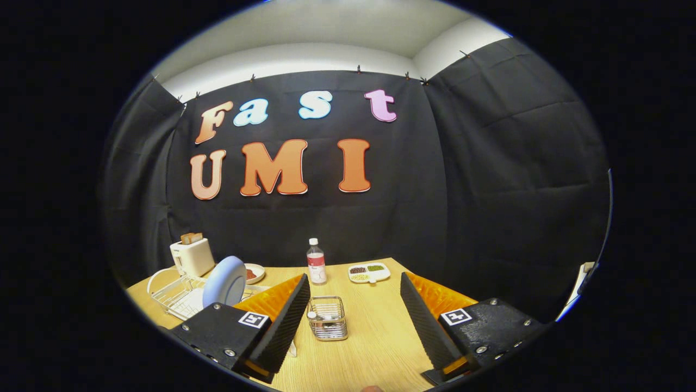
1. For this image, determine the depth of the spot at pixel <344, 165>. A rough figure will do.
83 cm.
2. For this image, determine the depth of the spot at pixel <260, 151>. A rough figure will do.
76 cm.
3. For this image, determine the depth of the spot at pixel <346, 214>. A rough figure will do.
83 cm.
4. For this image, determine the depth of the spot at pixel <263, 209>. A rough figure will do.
76 cm.
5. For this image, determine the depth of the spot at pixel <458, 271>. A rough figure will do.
79 cm.
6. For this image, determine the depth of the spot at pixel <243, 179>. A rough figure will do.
74 cm.
